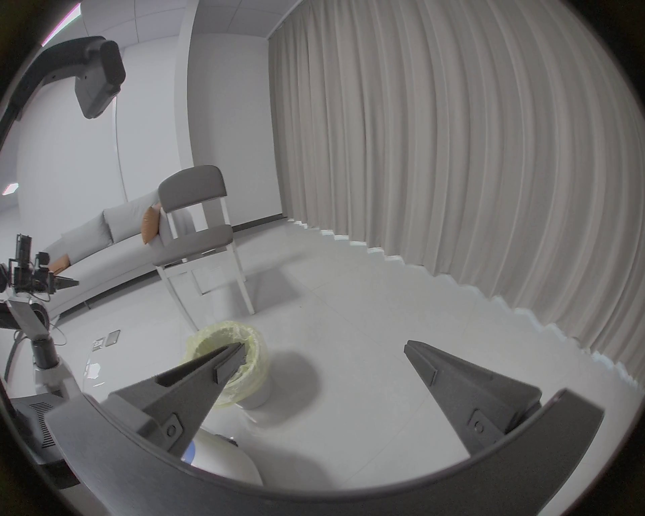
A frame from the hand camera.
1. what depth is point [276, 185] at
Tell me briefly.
Relative to the camera, point [276, 185] sits at a depth of 2.40 m.
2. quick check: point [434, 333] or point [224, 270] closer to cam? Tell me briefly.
Between point [434, 333] and point [224, 270], the one more in the foreground is point [434, 333].
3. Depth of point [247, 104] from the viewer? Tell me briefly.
From the viewpoint of this photo, point [247, 104] is 1.71 m away.
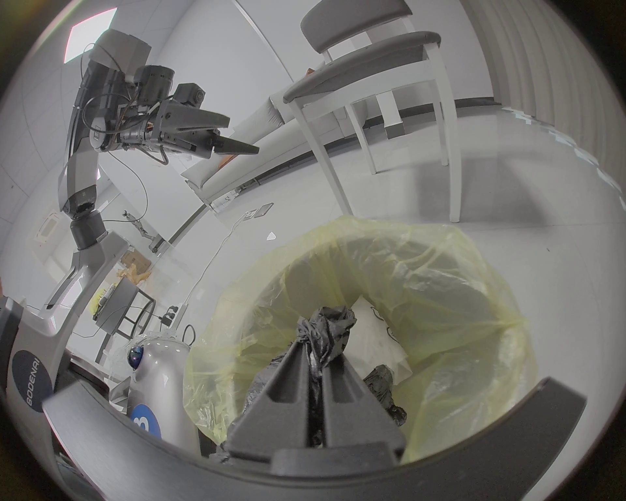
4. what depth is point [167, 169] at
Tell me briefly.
Relative to the camera, point [167, 169] sits at a depth of 2.68 m.
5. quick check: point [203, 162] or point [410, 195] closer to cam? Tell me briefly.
Between point [203, 162] and point [410, 195], the one more in the foreground is point [410, 195].
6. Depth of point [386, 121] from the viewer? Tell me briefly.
From the viewpoint of this photo, point [386, 121] is 0.96 m away.
